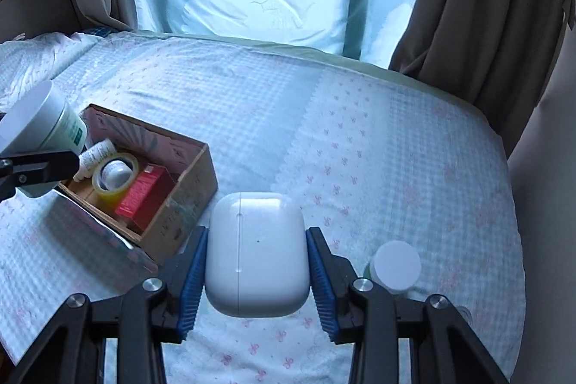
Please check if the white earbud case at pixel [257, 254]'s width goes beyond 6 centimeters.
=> no
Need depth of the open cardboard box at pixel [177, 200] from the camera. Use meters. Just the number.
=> 0.311
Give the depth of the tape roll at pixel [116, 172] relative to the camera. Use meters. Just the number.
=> 0.381
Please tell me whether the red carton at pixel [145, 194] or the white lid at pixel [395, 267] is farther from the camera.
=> red carton
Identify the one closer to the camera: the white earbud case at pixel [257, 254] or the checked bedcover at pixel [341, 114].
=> white earbud case
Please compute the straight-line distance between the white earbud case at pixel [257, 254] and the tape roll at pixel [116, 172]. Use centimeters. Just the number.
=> 36.1
